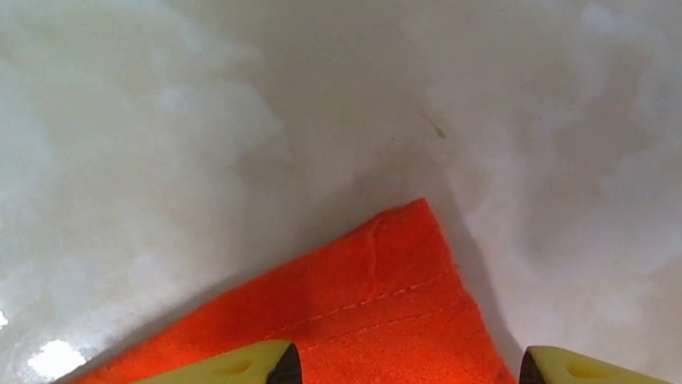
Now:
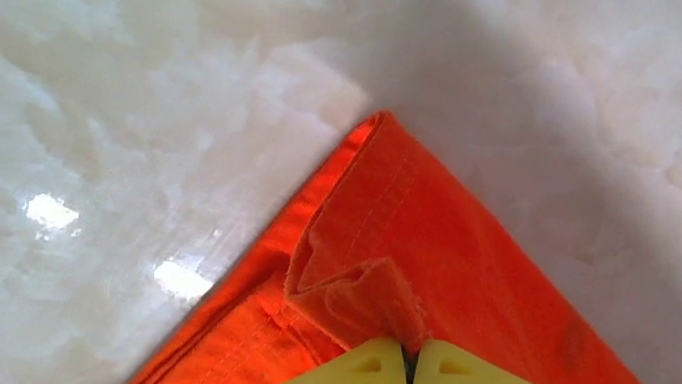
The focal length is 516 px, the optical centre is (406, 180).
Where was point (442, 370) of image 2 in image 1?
on the gripper
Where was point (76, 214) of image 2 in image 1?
out of view
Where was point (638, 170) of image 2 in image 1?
out of view
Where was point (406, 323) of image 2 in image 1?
moved
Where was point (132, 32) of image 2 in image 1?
out of view
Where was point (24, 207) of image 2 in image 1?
out of view
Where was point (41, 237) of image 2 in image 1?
out of view
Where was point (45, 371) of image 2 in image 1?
out of view
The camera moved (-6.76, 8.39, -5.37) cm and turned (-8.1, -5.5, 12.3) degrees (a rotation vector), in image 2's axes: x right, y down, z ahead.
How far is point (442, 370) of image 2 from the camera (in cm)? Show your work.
Match in image 1: it moves with the camera, so can't triangulate
Estimated depth ≈ 8.1 cm
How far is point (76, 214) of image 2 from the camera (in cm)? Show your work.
Match in image 1: out of view, so can't triangulate
Estimated depth ≈ 16.9 cm
